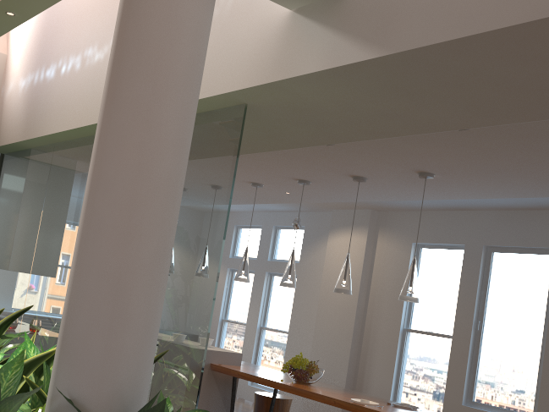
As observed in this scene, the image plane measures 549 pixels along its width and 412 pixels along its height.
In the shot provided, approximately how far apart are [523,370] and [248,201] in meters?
3.56

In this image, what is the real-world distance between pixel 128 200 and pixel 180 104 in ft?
1.21

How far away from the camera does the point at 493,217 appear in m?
7.94

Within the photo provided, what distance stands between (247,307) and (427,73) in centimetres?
857

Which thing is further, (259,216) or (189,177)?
(259,216)

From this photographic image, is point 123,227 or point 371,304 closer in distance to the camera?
point 123,227

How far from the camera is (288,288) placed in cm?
1046

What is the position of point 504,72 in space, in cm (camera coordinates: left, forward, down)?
(-81, 270, -47)

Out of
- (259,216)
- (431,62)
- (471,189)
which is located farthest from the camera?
(259,216)

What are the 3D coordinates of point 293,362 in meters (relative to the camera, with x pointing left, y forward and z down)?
(-0.16, 6.60, 1.39)

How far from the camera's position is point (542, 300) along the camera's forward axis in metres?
7.38

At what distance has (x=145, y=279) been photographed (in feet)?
7.93

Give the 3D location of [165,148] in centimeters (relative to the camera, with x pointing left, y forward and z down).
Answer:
(36, 247, -19)

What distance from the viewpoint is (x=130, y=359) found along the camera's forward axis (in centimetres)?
238

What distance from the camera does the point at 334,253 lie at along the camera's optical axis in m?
9.53

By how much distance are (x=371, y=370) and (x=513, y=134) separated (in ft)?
16.4

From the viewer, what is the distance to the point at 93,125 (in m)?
4.70

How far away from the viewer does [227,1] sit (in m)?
3.67

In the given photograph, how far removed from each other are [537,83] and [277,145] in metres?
1.91

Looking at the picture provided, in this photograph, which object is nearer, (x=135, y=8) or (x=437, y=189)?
(x=135, y=8)

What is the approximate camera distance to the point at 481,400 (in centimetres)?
766

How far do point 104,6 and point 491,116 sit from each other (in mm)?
2776

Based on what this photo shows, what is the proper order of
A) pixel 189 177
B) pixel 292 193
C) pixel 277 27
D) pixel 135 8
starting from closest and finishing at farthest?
pixel 135 8
pixel 277 27
pixel 189 177
pixel 292 193
